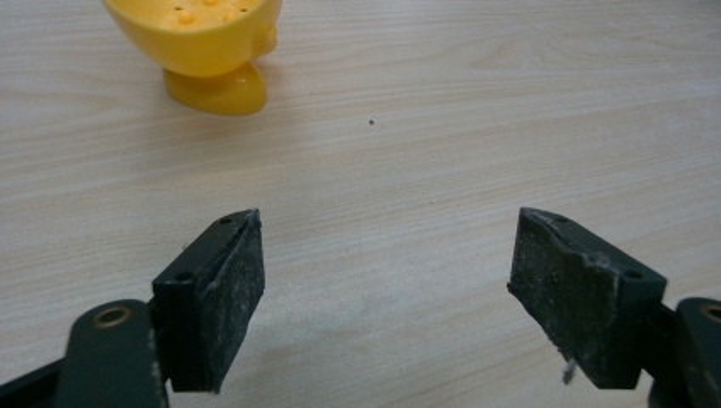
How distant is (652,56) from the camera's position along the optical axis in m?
0.283

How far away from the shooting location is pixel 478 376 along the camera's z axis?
13.2cm

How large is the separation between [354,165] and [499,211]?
0.236ft

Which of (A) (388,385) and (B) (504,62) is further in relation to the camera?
(B) (504,62)

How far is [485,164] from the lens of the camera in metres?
0.191

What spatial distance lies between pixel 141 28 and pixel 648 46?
35.4 cm

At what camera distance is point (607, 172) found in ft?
0.662

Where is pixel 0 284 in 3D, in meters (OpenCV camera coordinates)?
(-0.121, 0.027, 0.124)

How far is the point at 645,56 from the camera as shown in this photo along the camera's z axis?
0.927ft

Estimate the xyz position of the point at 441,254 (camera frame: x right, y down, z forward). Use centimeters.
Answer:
(3.4, 2.1, 15.7)

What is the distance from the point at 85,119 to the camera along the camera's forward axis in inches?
6.57

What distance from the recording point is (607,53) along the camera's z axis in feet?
0.905

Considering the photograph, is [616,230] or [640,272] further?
[616,230]

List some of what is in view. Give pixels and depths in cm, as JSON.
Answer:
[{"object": "dish", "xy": [201, 43], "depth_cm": 14.0}]

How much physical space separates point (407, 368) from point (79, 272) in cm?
12.1

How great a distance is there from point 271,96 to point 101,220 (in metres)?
0.098

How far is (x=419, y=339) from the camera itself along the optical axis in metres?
0.136

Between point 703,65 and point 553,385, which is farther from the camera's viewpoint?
point 703,65
